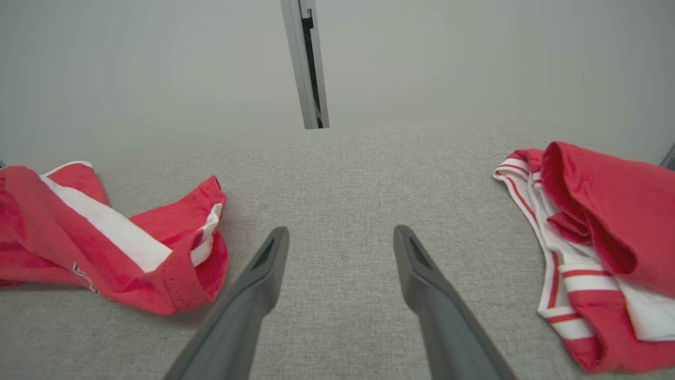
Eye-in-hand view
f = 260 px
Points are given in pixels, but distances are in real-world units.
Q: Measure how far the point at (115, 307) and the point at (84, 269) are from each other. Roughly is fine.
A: The point at (115, 307) and the point at (84, 269) sit about 35 millimeters from each other.
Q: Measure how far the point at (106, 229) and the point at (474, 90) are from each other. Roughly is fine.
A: The point at (106, 229) and the point at (474, 90) sit about 723 millimeters from each other.
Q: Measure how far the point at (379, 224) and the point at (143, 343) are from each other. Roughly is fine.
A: The point at (379, 224) and the point at (143, 343) sit about 171 millimeters from each other.
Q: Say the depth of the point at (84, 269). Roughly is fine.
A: The depth of the point at (84, 269) is 147 millimeters.
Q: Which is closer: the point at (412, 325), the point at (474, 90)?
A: Comparing the point at (412, 325) with the point at (474, 90), the nearer to the camera is the point at (412, 325).
